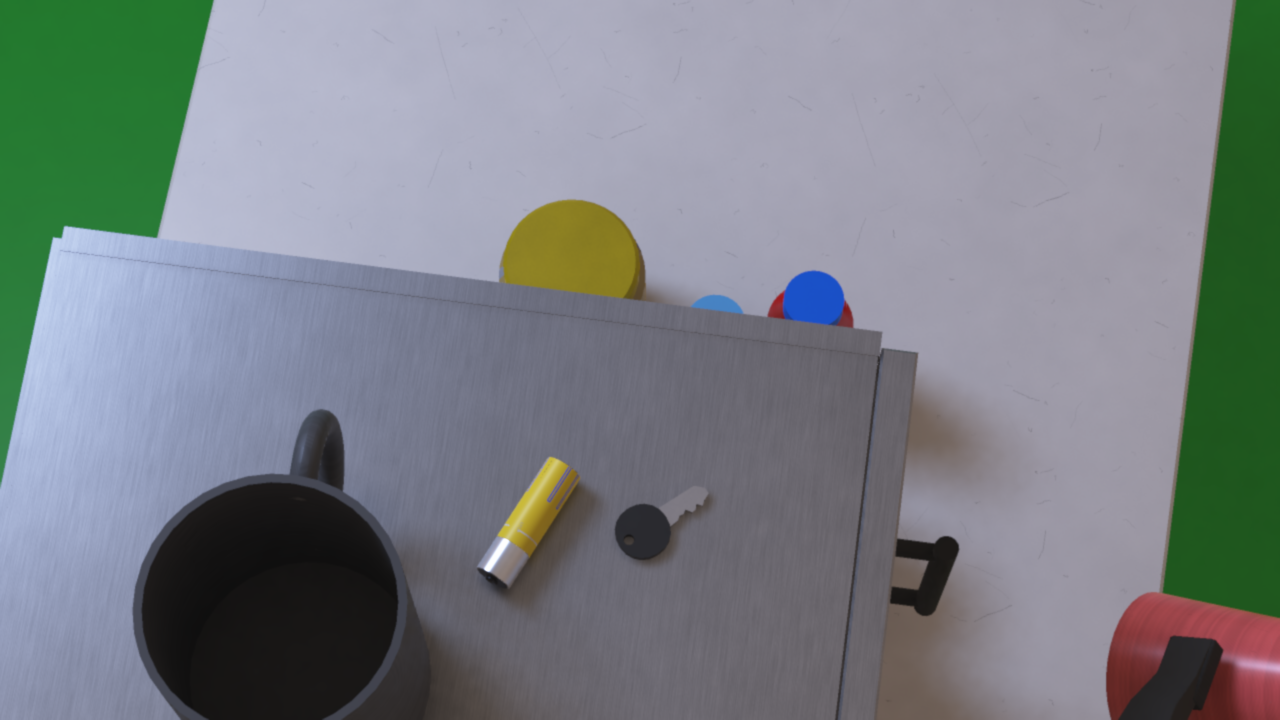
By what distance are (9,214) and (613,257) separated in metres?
1.19

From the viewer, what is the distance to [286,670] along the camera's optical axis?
109.5 centimetres

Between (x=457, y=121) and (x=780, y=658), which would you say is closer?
(x=780, y=658)

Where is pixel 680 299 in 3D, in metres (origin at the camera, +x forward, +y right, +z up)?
(1.617, 0.022, 0.033)

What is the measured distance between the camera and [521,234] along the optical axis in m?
1.52

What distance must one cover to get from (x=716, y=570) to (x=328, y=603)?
14.4 centimetres

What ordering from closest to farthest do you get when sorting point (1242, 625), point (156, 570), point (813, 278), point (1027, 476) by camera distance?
1. point (156, 570)
2. point (1242, 625)
3. point (813, 278)
4. point (1027, 476)

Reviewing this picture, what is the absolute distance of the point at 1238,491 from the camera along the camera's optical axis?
98.52 inches

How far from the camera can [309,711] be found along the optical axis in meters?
1.09

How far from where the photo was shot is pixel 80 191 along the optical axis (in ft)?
8.49

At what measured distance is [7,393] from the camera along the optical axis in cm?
253.2

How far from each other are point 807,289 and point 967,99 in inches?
8.71

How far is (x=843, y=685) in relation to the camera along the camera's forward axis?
109.7cm

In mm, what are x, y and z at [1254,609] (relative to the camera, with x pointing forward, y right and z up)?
(2471, 507, -206)

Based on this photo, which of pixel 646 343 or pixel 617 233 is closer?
pixel 646 343

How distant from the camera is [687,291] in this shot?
1618mm

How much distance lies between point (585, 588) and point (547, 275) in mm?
424
